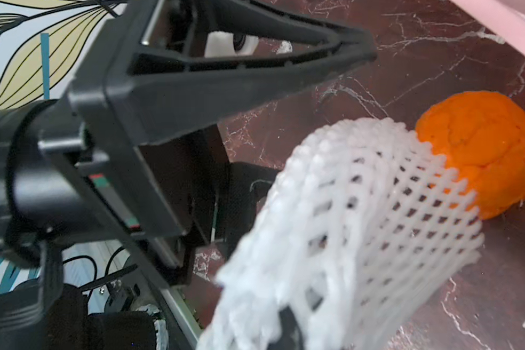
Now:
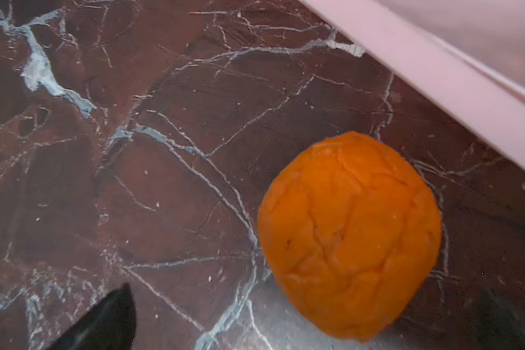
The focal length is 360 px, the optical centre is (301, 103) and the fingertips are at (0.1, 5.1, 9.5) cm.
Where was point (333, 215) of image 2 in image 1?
[463, 130]
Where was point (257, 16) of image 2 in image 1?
[428, 16]
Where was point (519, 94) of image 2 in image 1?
out of view
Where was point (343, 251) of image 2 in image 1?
[463, 151]
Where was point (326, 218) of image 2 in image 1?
[459, 130]
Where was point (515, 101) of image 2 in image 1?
out of view
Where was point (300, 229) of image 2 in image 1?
[440, 132]
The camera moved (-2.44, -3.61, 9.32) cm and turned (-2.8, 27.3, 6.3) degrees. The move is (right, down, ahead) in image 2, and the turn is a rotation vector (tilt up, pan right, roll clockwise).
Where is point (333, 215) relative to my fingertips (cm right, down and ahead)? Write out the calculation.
Match in image 1: (463, 130)
Lens distortion: small
Corrected for the turn = (463, 130) rotated by (2.8, -27.3, -6.3) degrees = (283, 103)
Shift in y = 103 - 215 = -112 px
Pixels from centre = 103 - 103 = 0 px
Depth = (focal length * move down - pixels from centre * move ahead) / shift = (360 * (-3.61) - 0 * 9.32) / (-112) = (-1299.6 - 0) / (-112) = -1299.6 / (-112) = 11.6 cm
Right of the camera ≈ 1.0 cm
Down from the camera ≈ 3.4 cm
Offset = (right, down, depth) - fingertips = (1.0, 3.4, 11.6) - (0.1, 5.1, 9.5) = (0.9, -1.7, 2.1) cm
Between the fingers? no
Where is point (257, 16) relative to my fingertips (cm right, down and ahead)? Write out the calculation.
Match in image 1: (428, 16)
Lens distortion: small, but non-square pixels can throw off triangulation
Depth by eye ≈ 20.0 cm
Right of the camera ≈ -2.4 cm
Down from the camera ≈ -4.5 cm
Offset = (right, down, depth) - fingertips = (-2.4, -4.5, 20.0) - (0.1, 5.1, 9.5) = (-2.5, -9.6, 10.5) cm
Between the fingers? no
